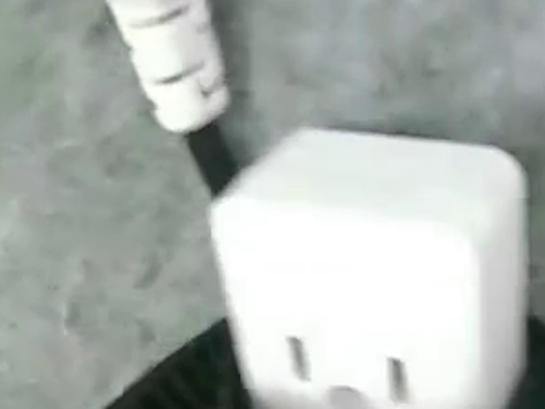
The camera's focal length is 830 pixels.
<question>Give me the depth of the surface at <2, 331>. (Unit: millimeters)</question>
<answer>about 119 mm</answer>
<question>What is the true 3D distance from the surface at <4, 406> to the surface at <85, 8>? (Unit: millimeters)</question>
<answer>about 61 mm</answer>
<question>Report the depth value at the surface at <85, 8>. (Unit: millimeters)</question>
<answer>about 97 mm</answer>
<question>Now determine: the surface at <435, 57> or the surface at <4, 406>, which is farther from the camera?</question>
<answer>the surface at <4, 406></answer>
